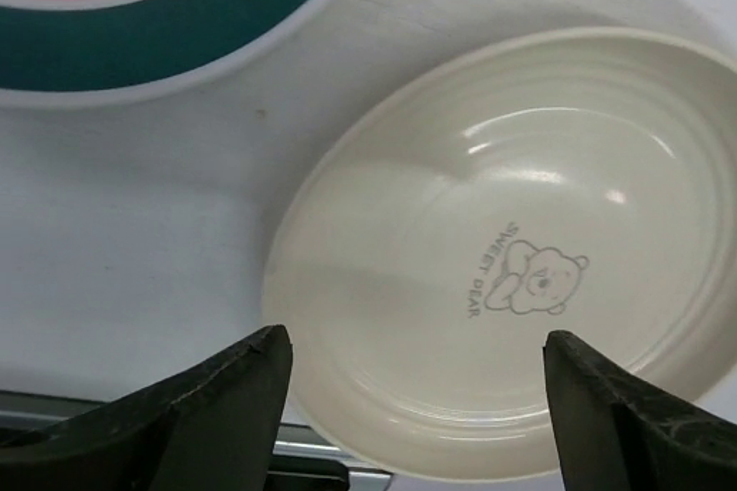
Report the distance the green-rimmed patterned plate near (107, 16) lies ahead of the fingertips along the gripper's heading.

Approx. 2.1 in

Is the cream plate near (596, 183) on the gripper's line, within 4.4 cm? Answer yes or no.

No

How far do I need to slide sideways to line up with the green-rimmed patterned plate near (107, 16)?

Left: 3.0 in

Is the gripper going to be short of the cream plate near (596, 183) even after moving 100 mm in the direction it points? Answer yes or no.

No

